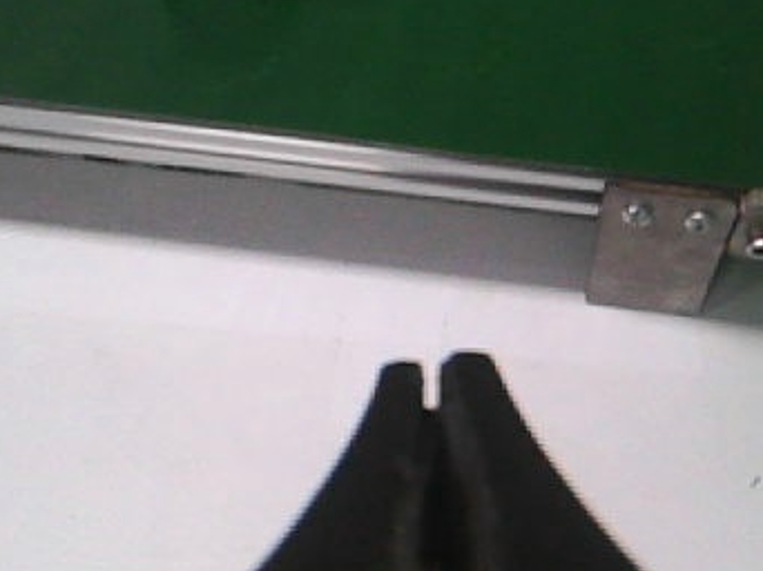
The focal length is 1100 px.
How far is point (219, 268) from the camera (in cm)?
33.4
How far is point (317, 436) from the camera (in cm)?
30.7
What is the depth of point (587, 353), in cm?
31.9
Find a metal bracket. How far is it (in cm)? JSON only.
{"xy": [661, 235], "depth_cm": 28.3}
